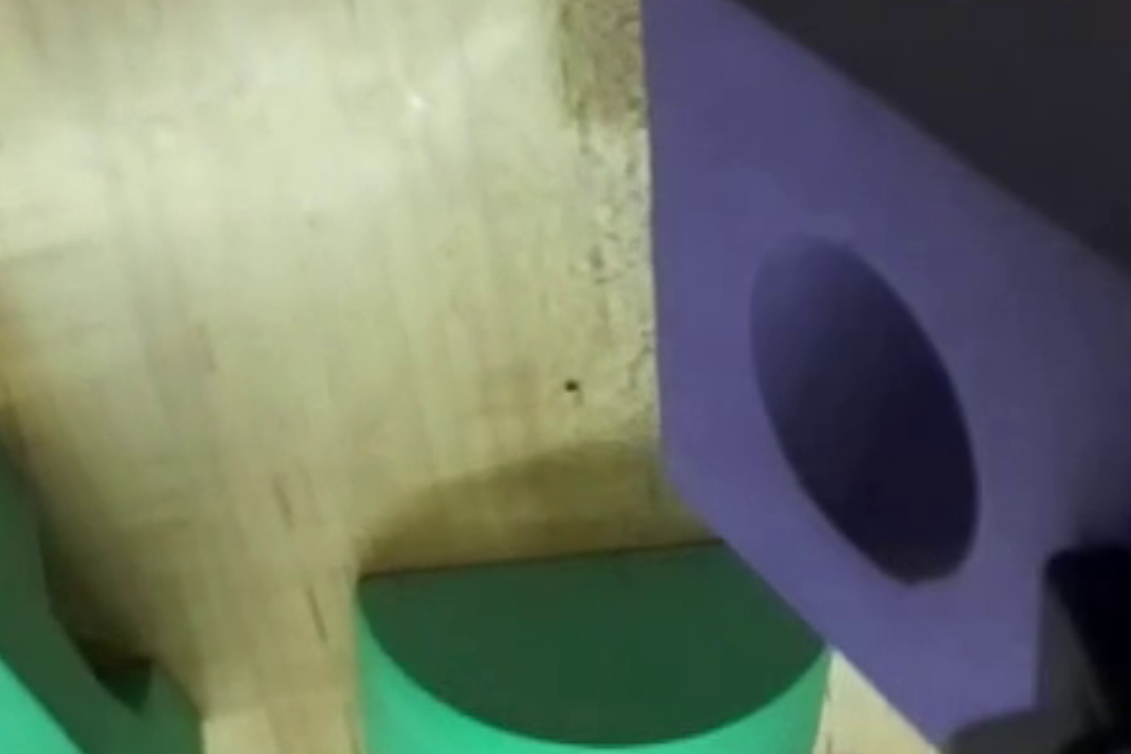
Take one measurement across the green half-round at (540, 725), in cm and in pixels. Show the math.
Physical span ≈ 7.3 cm
Edge pixels: (365, 742), (822, 699)
Apparent span = √((822 − 365)² + (742 − 699)²) = 459 px
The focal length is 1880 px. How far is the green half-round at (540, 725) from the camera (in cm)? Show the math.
Distance = focal length × physical span / apparent span = 1880 × 7.3 / 459 = 29.9 cm
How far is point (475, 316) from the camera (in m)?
0.272
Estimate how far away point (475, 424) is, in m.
0.285
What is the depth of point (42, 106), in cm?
23.3
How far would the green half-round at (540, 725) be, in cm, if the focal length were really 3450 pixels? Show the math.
Distance = focal length × physical span / apparent span = 3450 × 7.3 / 459 = 54.9 cm
